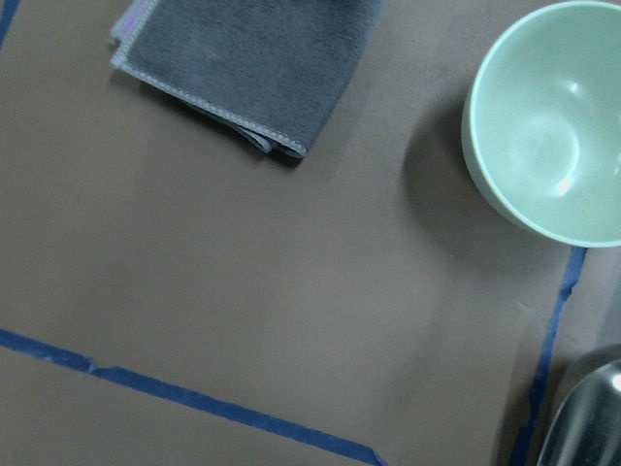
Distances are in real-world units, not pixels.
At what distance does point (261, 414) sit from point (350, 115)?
0.195 m

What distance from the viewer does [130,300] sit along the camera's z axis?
27.4 centimetres

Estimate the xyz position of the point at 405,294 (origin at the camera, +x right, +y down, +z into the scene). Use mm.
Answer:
(59, 40, 282)

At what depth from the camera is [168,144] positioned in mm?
282

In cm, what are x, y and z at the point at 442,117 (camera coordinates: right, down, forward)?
(8.5, -7.4, 29.1)

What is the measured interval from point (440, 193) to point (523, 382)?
0.129 metres

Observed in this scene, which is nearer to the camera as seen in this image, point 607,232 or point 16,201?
point 607,232

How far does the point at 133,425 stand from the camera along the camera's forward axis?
0.882ft

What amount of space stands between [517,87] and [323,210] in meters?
0.137

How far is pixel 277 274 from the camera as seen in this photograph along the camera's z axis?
280 mm

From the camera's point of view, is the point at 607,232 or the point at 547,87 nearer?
the point at 607,232

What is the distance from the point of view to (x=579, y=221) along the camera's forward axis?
25.4 centimetres

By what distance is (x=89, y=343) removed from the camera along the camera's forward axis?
0.271 meters

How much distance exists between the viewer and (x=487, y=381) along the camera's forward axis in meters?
0.281

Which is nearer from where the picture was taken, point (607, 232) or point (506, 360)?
point (607, 232)

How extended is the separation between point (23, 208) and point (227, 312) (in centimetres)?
14.0

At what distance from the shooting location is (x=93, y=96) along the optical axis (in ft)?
0.926

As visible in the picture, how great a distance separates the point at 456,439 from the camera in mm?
277

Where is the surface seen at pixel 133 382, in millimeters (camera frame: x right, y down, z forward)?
(-108, 91, 270)

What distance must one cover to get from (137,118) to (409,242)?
0.619 feet

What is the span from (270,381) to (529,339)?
0.165 metres
